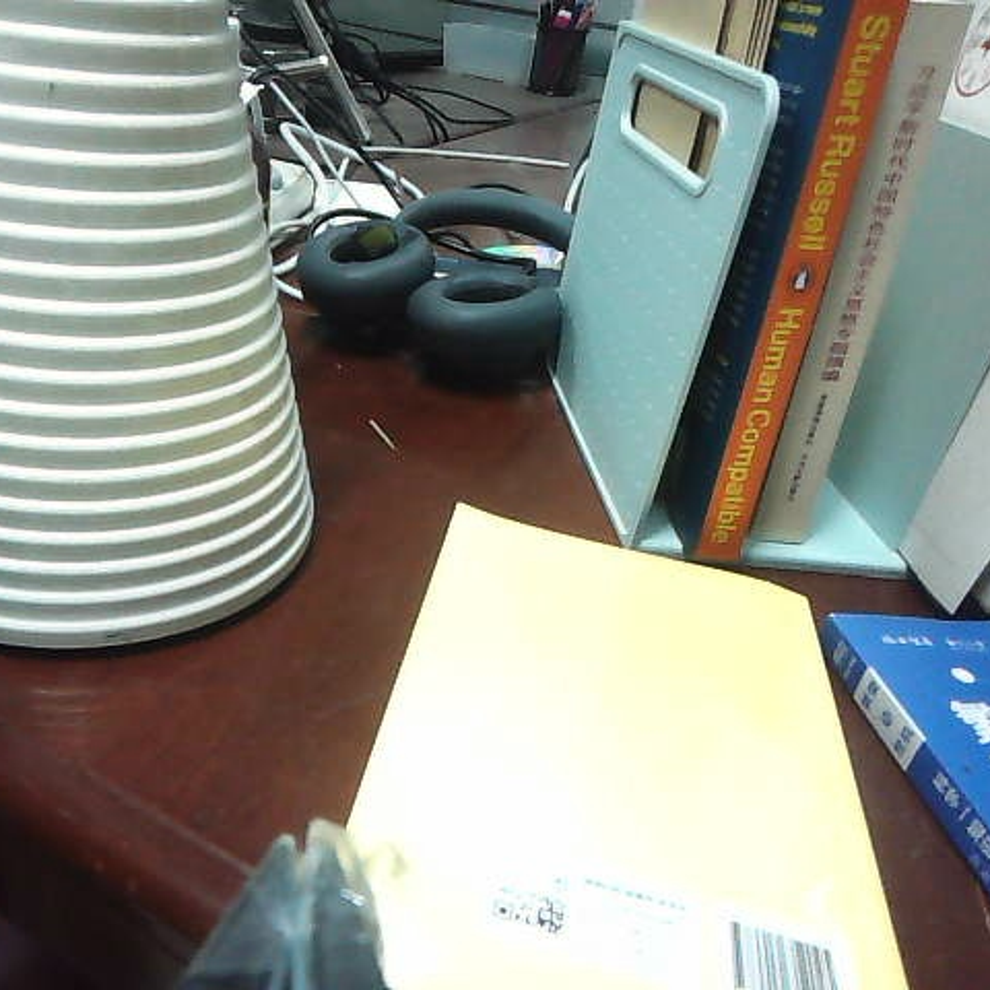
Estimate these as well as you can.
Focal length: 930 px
### Relative to my gripper, is the yellow paperback on the left or the right?
1) right
2) left
1

### 400mm forward along the gripper axis — would that still leave it short of the tall white ribbed cone?
1) Yes
2) No
2

### Tell me whether the jaws would still fall short of the yellow paperback once pushed 60mm along their axis.
1) Yes
2) No
1

### Say how far the tool tip is from the orange-spined book.
1) 297mm
2) 117mm
3) 186mm
1

### Lateral offset direction of the tall white ribbed cone relative to the TCP: left or right?
1) left
2) right
1

